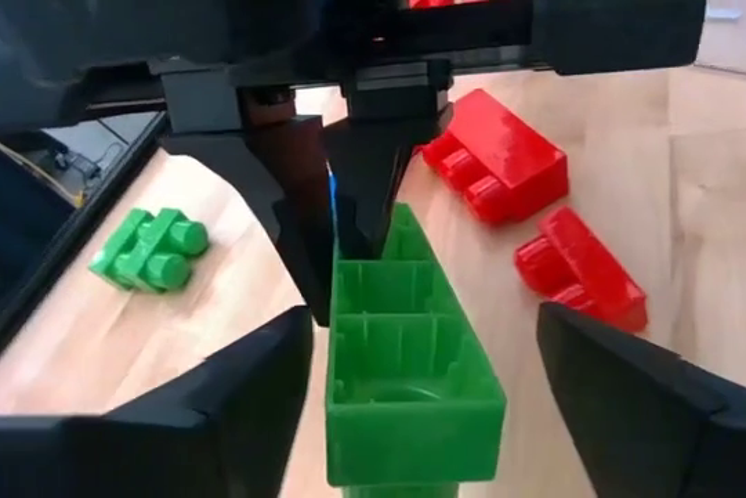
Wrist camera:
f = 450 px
Question: Which half of the picture (right or left) would you mask so that the green block at [149, 251] disappears?
Answer: left

Question: Tearing strips off a print of this image starting at its bottom, which of the green block at [149, 251] or the red block at [496, 161] is torn away first?
Answer: the green block

Question: If the photo is revealed on screen with an upward wipe, which of the red block at [496, 161] or the green block at [149, 251] shows up first?
Answer: the green block

Question: Quick one: tapping the green block at [149, 251] to move it nearer the red block at [496, 161]. right or left side, as seen in the image?
Answer: left

Question: If someone wants the gripper to back off from the red block at [496, 161], which way, right or left, should they move it in the camera's view?
Answer: left

